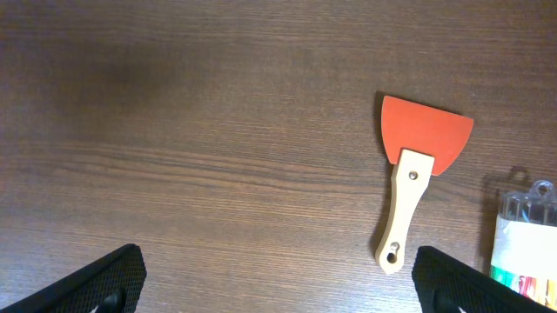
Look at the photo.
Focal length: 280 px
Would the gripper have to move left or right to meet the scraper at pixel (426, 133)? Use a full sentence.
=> To bring the tool in line with the scraper, nudge it right.
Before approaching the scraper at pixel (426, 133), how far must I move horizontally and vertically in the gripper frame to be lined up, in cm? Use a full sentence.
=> The gripper should go 16.1 centimeters to the right and 3.3 centimeters down.
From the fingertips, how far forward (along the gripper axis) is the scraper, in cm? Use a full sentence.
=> The forward distance from the fingertips along the gripper's pointing direction to the scraper is 21.4 centimeters.
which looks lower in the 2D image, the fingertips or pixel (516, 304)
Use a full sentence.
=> Pixel (516, 304) is lower in the 2D image.
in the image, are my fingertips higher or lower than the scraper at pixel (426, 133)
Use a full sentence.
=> The fingertips are lower in the image.
